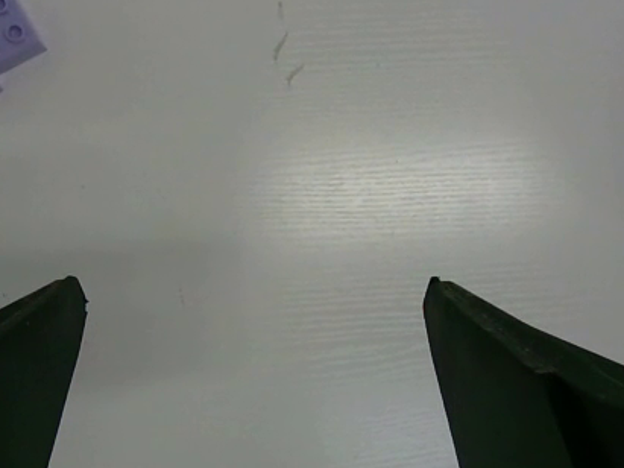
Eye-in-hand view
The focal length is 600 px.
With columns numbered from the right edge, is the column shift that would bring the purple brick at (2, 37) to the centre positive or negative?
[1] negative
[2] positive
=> 1
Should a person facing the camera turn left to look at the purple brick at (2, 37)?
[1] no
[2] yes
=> 1
